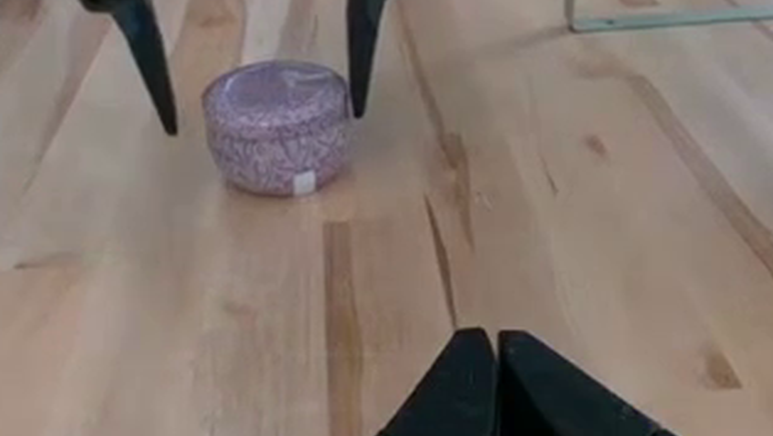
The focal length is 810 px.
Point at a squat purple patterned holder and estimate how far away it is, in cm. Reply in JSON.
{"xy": [274, 104], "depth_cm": 33.1}
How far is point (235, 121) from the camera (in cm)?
32.9
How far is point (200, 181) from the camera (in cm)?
35.9
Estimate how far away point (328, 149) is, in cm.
34.2
